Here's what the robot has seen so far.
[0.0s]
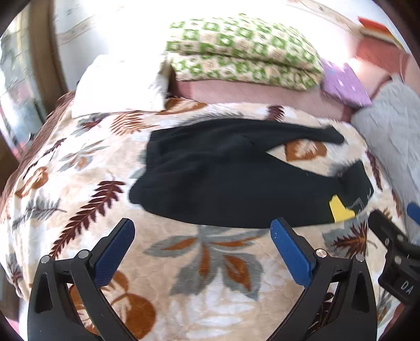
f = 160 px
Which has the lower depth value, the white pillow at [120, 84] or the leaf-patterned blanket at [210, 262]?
the leaf-patterned blanket

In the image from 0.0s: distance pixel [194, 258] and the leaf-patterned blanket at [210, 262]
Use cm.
2.1cm

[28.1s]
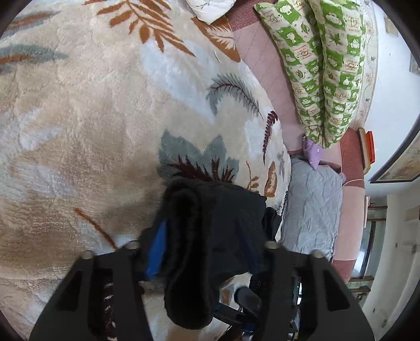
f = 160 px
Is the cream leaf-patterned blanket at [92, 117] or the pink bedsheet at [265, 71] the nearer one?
the cream leaf-patterned blanket

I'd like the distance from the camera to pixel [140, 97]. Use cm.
10.7cm

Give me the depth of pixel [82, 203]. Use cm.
7.3cm

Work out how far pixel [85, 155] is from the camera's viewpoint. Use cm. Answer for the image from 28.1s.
7.5cm

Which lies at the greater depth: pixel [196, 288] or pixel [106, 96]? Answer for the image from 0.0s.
pixel [106, 96]

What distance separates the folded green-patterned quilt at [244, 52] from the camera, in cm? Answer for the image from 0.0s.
34.0cm

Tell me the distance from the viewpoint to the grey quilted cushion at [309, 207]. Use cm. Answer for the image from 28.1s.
64.2cm

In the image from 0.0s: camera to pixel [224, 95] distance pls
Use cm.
51.5cm

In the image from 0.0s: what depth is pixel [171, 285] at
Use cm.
15.9cm

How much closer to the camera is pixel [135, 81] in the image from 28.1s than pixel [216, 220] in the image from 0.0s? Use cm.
12.4cm

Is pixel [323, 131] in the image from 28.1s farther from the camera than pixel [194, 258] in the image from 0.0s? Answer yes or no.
yes

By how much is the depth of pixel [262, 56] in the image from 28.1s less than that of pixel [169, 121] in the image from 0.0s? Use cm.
14.8cm

